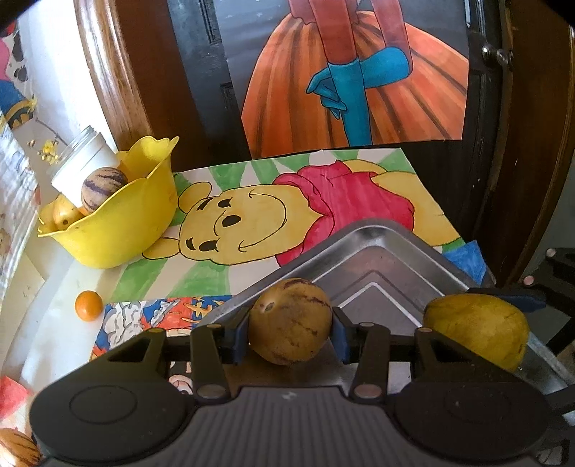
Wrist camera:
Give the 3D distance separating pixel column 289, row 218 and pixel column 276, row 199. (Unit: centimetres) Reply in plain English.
Taking depth into account, pixel column 289, row 218 and pixel column 276, row 199 are 4.3 cm apart.
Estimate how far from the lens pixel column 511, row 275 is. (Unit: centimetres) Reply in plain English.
The z-distance from the camera to pixel column 511, row 275 is 60.6 cm.
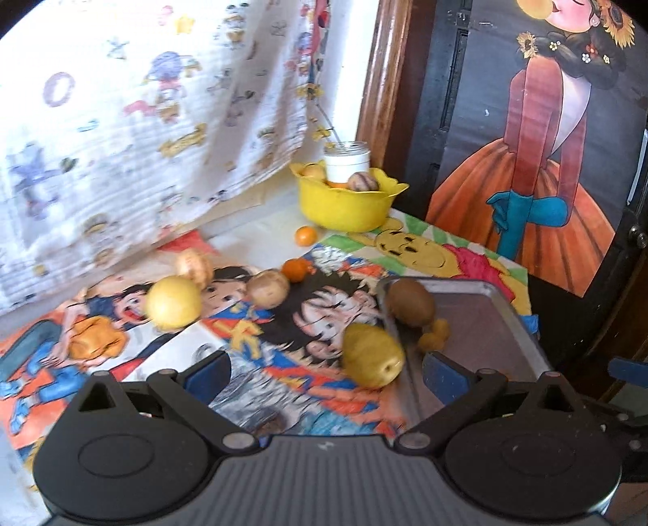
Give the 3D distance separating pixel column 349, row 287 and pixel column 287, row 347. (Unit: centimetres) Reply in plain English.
Taking depth into account, pixel column 349, row 287 and pixel column 287, row 347 are 14.5 cm apart.
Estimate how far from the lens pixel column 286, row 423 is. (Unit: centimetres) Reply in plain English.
The z-distance from the camera to pixel column 286, row 423 is 22.1 cm.
